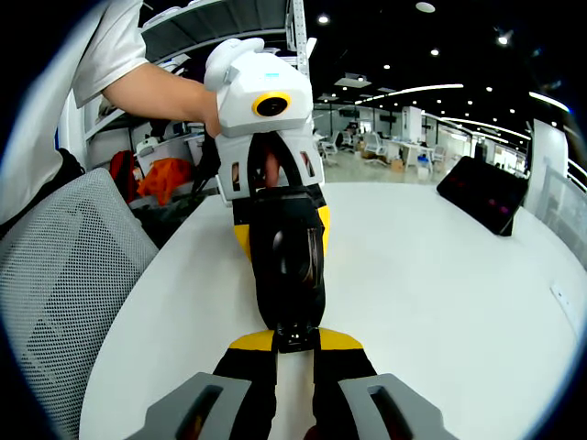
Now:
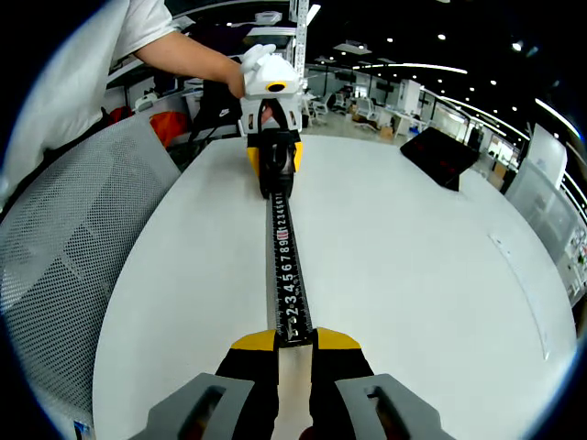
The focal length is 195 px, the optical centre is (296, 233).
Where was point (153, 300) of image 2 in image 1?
out of view
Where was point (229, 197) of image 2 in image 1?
[214, 310]
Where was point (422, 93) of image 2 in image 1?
[423, 118]
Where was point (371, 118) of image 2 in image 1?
[380, 153]
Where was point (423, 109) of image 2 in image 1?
[427, 135]
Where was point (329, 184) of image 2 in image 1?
[375, 273]
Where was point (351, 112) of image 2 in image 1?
[360, 149]
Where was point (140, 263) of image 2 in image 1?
[103, 401]
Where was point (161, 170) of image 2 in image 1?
[132, 247]
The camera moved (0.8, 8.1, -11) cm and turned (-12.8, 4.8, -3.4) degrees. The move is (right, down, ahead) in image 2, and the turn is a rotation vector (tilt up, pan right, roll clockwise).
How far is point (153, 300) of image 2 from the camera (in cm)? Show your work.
In image 1: out of view, so can't triangulate
Depth by eye ≈ 13.7 cm
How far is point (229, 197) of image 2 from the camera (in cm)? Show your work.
In image 1: (214, 310)
Lens distortion: too large to triangulate
Depth by eye ≈ 26.5 cm
